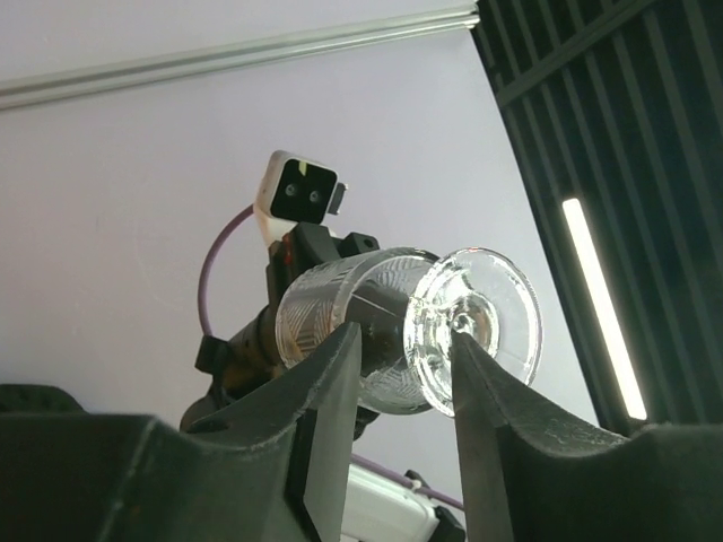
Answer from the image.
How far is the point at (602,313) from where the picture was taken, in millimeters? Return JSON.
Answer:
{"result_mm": 2650}
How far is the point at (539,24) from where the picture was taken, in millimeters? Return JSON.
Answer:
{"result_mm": 2567}
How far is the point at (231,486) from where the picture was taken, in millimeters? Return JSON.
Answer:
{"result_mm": 50}
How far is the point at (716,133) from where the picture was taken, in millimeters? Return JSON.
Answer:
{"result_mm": 1916}
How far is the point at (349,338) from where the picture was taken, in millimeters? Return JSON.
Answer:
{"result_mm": 129}
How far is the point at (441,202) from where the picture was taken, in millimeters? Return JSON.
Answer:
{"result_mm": 908}
